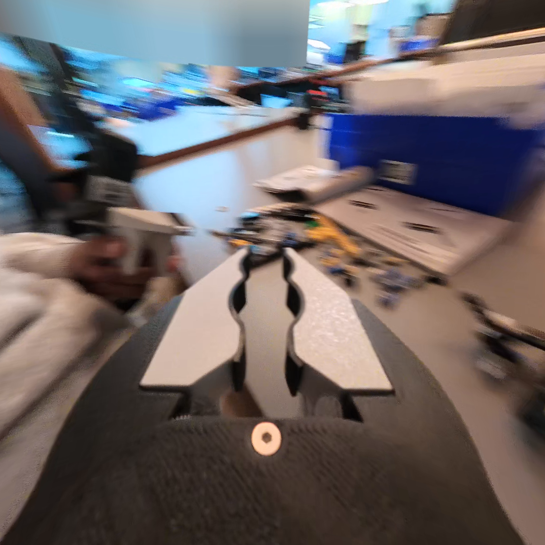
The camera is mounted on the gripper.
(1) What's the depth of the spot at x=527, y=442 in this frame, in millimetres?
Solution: 134 millimetres
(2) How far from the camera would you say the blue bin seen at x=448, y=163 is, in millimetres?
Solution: 293 millimetres
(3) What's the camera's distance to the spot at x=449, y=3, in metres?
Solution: 3.462 metres
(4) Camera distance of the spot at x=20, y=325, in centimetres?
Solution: 17.5 centimetres
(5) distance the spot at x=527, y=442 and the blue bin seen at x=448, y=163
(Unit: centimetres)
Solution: 28.3 centimetres
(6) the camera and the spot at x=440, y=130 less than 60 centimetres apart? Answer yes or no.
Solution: yes
